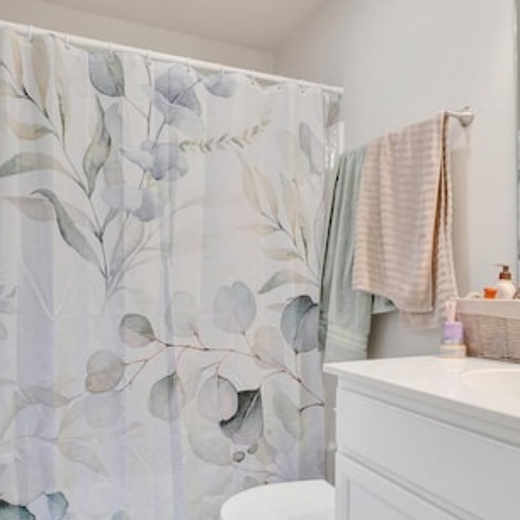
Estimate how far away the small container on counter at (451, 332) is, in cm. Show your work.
Edge pixels: (453, 299), (453, 358)
Physical span ≈ 16.2 cm
Span in the image = 358 − 299 = 59 px
Focal length ≈ 460 px
Depth = focal length × physical span / span in the image = 460 × 16.2 / 59 = 126.3 cm
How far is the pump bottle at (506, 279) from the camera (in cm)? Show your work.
Edge pixels: (503, 264), (507, 299)
Physical span ≈ 9.6 cm
Span in the image = √((507 − 503)² + (299 − 264)²) = 35 px
Depth = focal length × physical span / span in the image = 460 × 9.6 / 35 = 126.2 cm
